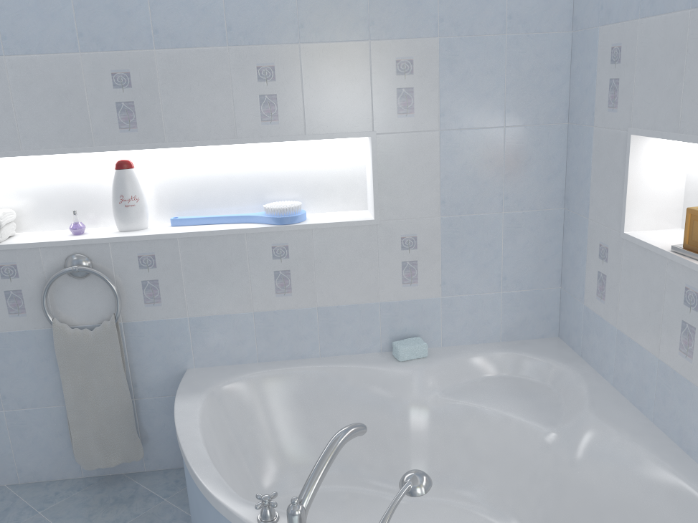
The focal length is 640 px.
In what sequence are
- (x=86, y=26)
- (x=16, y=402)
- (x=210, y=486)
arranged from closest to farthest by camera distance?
1. (x=210, y=486)
2. (x=86, y=26)
3. (x=16, y=402)

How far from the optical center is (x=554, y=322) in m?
2.66

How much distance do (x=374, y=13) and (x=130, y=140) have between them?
3.23ft

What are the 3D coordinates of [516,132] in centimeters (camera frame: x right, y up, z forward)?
(64, 49, 243)

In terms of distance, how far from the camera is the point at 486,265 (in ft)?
8.42

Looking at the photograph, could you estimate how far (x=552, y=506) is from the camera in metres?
2.05

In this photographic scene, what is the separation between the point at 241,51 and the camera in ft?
7.42

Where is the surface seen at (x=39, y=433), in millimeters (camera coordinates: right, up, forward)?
(-1246, -695, 2569)

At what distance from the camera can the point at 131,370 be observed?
2.54 meters

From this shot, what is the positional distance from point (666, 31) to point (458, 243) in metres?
1.05

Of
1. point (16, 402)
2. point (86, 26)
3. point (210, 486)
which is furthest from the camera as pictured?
point (16, 402)

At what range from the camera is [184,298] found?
248 centimetres

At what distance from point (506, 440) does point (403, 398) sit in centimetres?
41

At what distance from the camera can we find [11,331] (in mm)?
2449

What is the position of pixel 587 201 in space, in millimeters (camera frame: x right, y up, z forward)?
(875, 220, 2334)

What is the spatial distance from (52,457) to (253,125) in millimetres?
1584

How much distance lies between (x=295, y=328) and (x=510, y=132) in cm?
114

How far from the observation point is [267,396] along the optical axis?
2.49m

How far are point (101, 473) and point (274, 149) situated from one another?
1522mm

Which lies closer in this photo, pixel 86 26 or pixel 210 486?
pixel 210 486

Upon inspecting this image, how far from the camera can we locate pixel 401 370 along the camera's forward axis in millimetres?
2479

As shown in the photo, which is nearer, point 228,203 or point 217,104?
point 217,104

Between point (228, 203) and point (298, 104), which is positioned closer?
point (298, 104)
